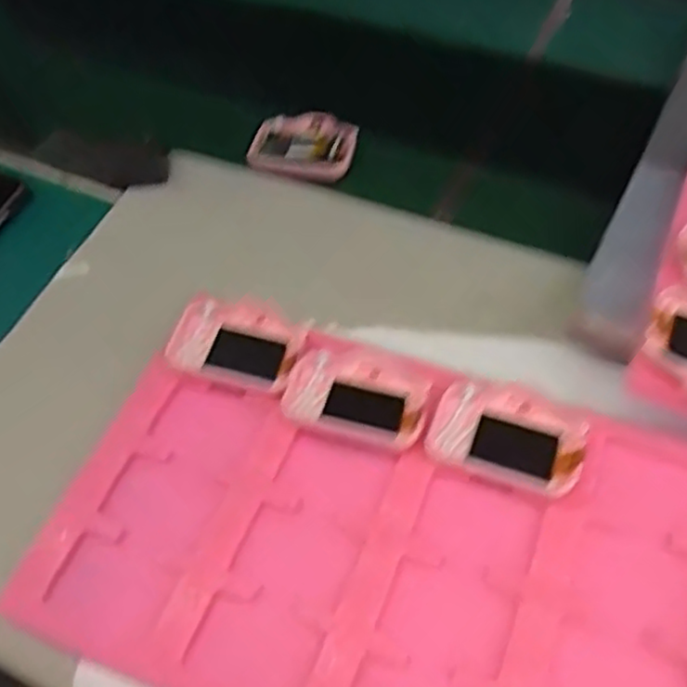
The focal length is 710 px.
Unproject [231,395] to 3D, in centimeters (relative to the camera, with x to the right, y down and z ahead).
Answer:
(-7.1, 3.3, 45.1)

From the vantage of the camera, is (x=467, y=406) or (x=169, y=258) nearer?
(x=467, y=406)

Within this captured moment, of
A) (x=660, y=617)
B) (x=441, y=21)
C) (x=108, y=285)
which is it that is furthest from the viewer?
(x=441, y=21)

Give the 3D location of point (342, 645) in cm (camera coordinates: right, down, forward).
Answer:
(-0.1, 15.5, 36.4)

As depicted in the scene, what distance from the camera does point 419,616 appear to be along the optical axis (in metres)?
0.37

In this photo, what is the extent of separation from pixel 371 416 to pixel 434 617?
0.400 ft

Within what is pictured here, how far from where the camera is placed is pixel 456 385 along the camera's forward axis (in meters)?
0.43

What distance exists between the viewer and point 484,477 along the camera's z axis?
405 millimetres

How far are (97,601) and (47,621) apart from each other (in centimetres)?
2.7

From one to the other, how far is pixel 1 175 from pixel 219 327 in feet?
0.91

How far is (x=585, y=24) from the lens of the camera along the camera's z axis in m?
0.77

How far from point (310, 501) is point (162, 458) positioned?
0.304ft

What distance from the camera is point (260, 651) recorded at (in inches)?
14.38

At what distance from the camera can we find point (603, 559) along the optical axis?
0.37m

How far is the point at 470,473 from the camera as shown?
1.337 feet

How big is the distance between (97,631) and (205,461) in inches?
4.19

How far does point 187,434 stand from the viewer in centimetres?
43.3

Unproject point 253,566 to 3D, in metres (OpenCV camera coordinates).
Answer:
(-0.049, 0.123, 0.392)

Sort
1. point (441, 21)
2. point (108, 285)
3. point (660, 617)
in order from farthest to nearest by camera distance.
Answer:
point (441, 21)
point (108, 285)
point (660, 617)

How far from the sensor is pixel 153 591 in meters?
0.39

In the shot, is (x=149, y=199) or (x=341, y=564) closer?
(x=341, y=564)

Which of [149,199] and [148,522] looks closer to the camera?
[148,522]

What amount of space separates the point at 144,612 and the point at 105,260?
27.0cm
